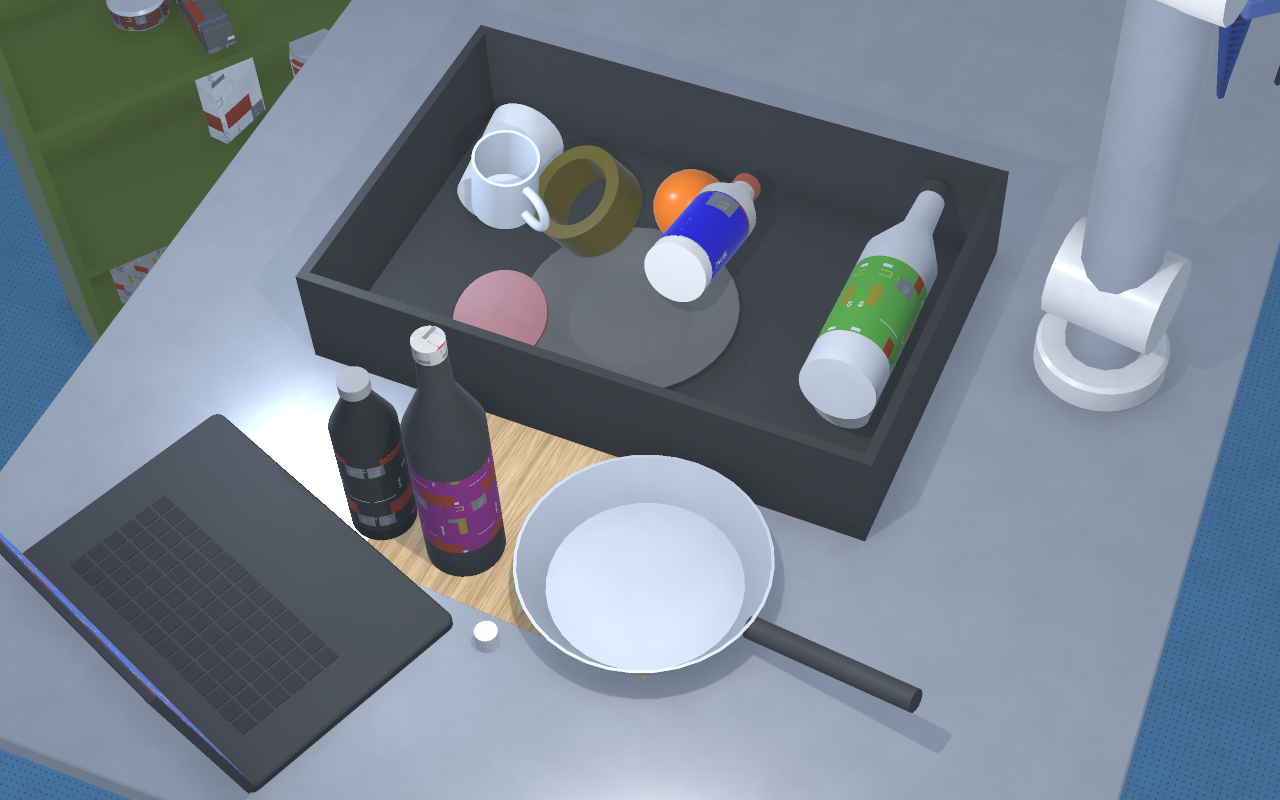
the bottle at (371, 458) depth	1.80 m.
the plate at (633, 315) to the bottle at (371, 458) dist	0.38 m.
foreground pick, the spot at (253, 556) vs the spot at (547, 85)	The spot at (253, 556).
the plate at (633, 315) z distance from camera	2.05 m.
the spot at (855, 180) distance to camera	2.09 m.
